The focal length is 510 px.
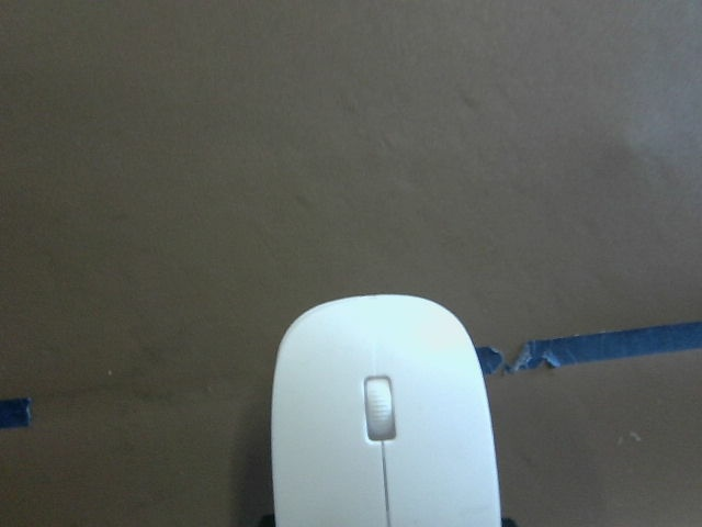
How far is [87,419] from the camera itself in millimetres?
178

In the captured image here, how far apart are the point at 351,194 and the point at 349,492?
10.5 cm

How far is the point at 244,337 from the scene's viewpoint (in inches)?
7.24

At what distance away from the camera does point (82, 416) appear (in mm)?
178

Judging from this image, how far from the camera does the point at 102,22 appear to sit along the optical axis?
19.3 centimetres

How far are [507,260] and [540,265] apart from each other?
0.012 metres

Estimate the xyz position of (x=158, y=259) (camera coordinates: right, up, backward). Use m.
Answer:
(-0.070, 0.002, -0.185)

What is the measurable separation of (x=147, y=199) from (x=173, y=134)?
26 mm

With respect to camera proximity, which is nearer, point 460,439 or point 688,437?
point 460,439

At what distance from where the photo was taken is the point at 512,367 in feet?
0.599

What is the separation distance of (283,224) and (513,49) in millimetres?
111

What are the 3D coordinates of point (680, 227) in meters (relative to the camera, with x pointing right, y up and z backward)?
(0.126, 0.014, -0.193)

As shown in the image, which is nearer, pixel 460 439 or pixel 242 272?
pixel 460 439

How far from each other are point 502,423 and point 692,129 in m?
0.136

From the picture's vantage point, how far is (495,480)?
12.6cm

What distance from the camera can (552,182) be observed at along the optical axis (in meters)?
0.192

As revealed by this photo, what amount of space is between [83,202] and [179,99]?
52mm

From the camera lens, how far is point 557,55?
0.646ft

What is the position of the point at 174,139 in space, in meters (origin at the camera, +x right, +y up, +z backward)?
(-0.066, 0.047, -0.190)

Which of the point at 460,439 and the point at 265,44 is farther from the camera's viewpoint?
the point at 265,44

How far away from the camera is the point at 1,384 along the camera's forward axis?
177mm
